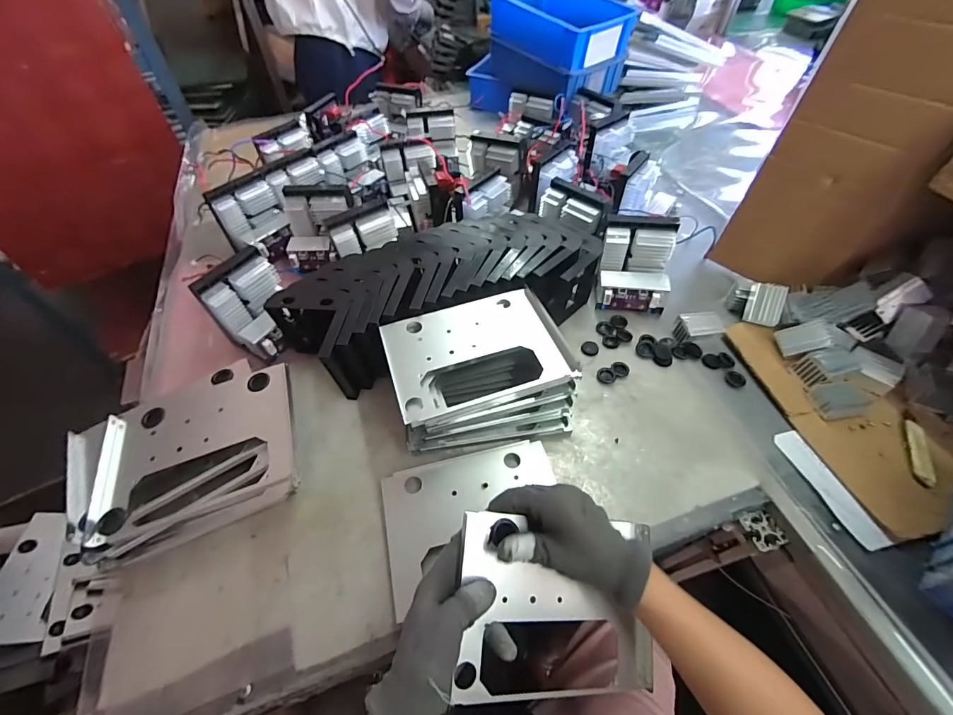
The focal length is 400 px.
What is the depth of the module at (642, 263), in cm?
62.7
